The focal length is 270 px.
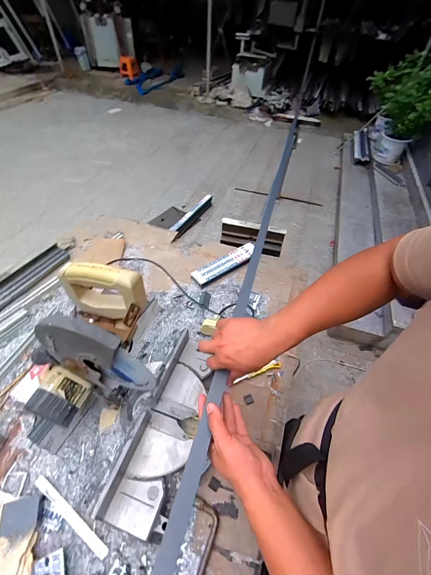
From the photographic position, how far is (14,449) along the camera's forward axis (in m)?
0.704

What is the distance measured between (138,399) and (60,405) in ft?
0.620

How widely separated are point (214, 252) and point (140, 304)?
2.586 feet

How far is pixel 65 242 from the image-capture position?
1.187 metres

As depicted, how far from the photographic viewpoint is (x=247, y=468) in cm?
38.9

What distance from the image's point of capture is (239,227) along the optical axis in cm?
128.4

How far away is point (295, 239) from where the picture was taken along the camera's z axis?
2402 millimetres

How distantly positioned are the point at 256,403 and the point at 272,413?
0.053 metres

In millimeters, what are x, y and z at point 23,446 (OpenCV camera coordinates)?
(-508, 419, 711)

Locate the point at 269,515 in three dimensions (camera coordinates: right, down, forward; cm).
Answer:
(7.1, 29.7, 35.1)

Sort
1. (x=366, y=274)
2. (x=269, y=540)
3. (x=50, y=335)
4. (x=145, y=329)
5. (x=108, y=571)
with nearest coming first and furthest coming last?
1. (x=269, y=540)
2. (x=366, y=274)
3. (x=50, y=335)
4. (x=108, y=571)
5. (x=145, y=329)

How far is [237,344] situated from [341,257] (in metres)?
2.013

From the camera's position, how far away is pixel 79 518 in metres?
0.624

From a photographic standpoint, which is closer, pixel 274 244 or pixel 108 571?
pixel 108 571

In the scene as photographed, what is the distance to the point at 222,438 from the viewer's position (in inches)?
16.39

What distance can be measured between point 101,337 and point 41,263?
2.638ft

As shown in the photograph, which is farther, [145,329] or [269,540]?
[145,329]

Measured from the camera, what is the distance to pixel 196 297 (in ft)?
3.426

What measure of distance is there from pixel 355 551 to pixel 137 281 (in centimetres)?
44.3

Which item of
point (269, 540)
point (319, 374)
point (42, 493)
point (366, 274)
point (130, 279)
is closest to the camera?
point (269, 540)

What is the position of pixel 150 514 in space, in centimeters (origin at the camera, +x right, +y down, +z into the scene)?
(-13.9, 48.9, 58.0)

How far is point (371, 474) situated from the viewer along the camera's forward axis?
11.15 inches

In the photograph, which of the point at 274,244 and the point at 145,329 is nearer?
the point at 145,329
